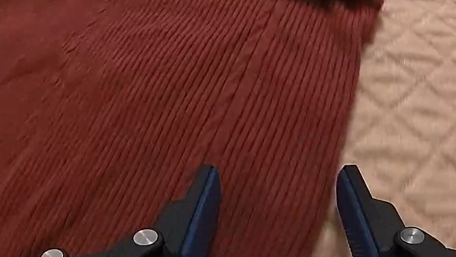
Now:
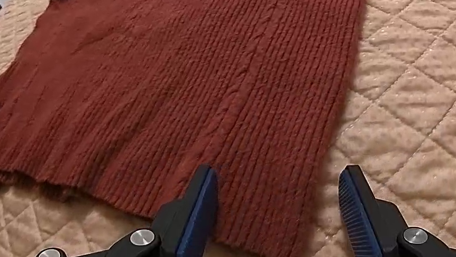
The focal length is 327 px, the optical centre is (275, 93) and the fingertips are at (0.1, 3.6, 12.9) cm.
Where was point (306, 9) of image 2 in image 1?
[281, 88]
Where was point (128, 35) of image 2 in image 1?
[62, 77]
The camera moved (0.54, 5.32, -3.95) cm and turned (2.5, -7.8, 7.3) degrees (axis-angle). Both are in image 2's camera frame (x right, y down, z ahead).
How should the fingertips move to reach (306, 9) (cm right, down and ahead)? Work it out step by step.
Match in image 1: (281, 88)
Lens distortion: small
Without the rotation = (281, 88) rotated by (-2.5, 7.8, -7.3) degrees = (326, 99)
Parallax in y = 99 − 9 = 90 px
Pixels from centre = 99 − 93 = 6 px
Depth = (focal length × move down − pixels from centre × move ahead) / parallax = (327 × 5.32 − 6 × (-3.95)) / 90 = (1739.64 − (-23.7)) / 90 = 1763.34 / 90 = 19.6 cm
Right of the camera = (x − centre x) × depth / focal length = (306 − 275) × 19.6 / 327 = 1.9 cm
Down from the camera = (y − centre y) × depth / focal length = (9 − 93) × 19.6 / 327 = -5.0 cm
Offset = (right, down, depth) − fingertips = (1.9, -5.0, 19.6) − (0.1, 3.6, 12.9) = (1.8, -8.6, 6.7) cm
Between the fingers? no
